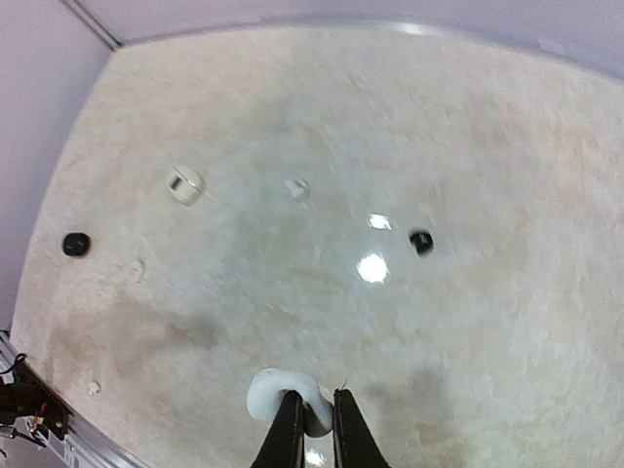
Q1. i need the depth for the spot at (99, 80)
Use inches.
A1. Around 23.1 inches.

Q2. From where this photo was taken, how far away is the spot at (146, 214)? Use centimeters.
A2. Around 44.2 centimeters.

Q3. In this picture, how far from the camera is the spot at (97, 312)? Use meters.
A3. 0.423 meters from the camera.

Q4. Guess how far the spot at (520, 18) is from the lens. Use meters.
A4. I'd say 0.351 meters.

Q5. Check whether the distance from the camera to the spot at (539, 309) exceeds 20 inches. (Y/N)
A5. N.

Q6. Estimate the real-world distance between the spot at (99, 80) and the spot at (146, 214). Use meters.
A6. About 0.419 meters, straight-line.

